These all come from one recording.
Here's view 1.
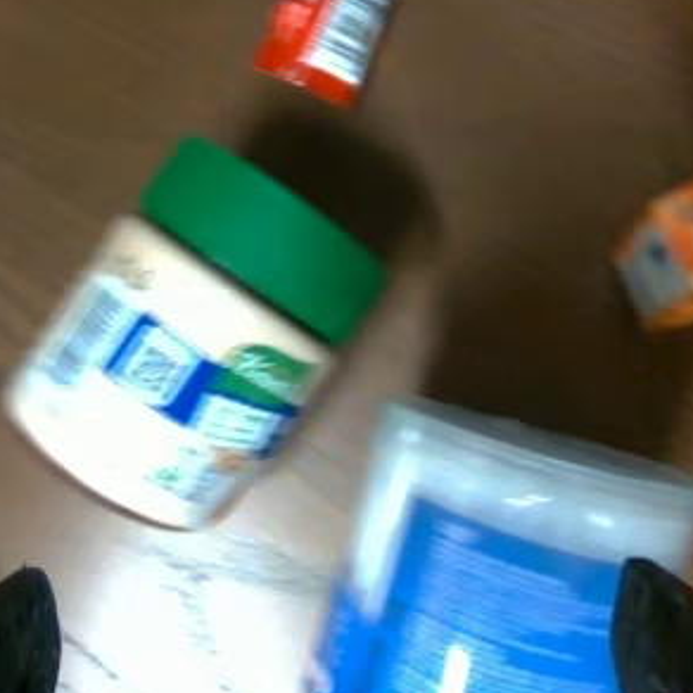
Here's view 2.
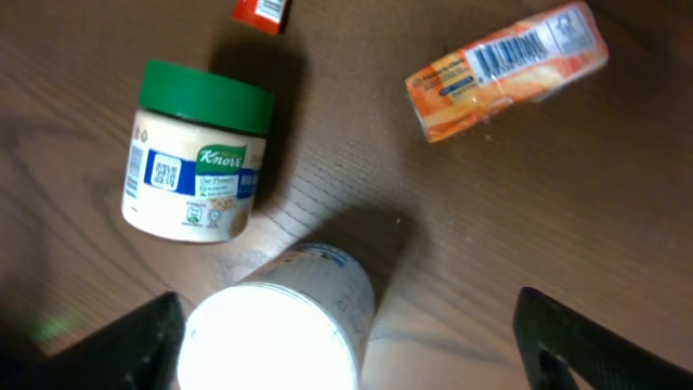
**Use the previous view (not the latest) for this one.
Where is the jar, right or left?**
left

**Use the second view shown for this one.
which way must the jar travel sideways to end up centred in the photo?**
right

